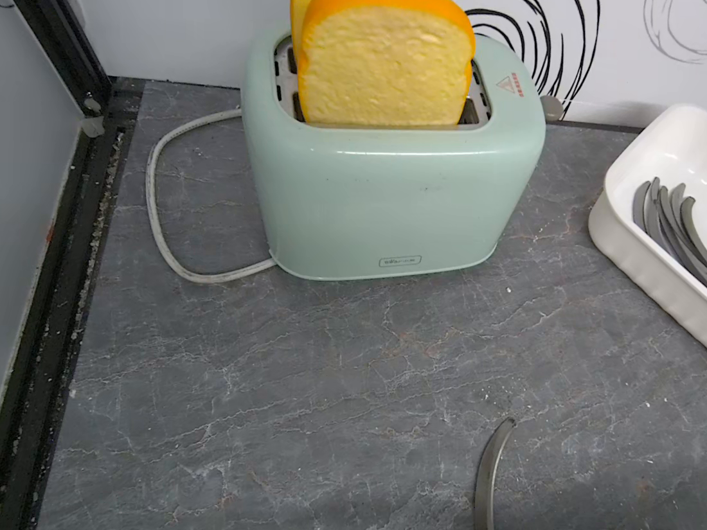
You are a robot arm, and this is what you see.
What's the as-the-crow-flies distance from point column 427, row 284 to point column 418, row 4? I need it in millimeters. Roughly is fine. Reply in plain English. Around 247 mm, point to point.
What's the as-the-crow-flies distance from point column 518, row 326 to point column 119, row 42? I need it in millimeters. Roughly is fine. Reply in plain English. Around 508 mm, point to point.
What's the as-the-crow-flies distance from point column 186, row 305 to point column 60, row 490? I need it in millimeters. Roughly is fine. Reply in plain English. Around 149 mm, point to point.
